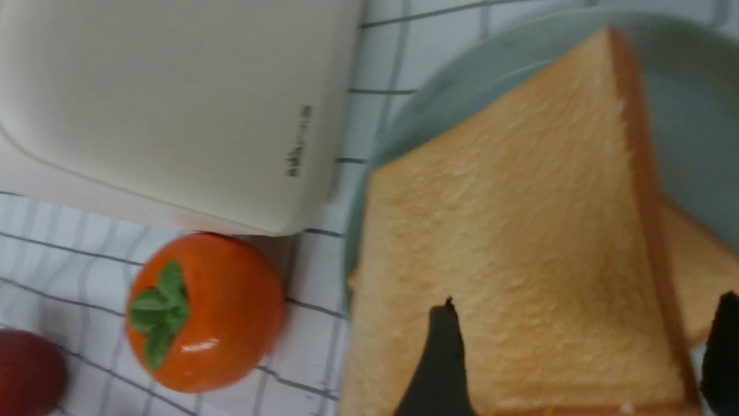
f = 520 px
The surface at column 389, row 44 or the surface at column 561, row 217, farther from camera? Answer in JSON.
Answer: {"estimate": "surface at column 389, row 44"}
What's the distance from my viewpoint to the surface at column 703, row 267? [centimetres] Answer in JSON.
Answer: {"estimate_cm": 17.7}
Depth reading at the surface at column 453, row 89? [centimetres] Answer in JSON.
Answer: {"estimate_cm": 25.5}
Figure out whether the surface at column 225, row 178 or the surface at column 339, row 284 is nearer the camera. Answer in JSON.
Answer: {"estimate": "surface at column 225, row 178"}
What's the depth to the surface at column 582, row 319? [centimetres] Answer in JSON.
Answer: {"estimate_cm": 15.1}
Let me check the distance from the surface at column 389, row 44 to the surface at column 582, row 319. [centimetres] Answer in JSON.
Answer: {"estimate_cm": 19.8}
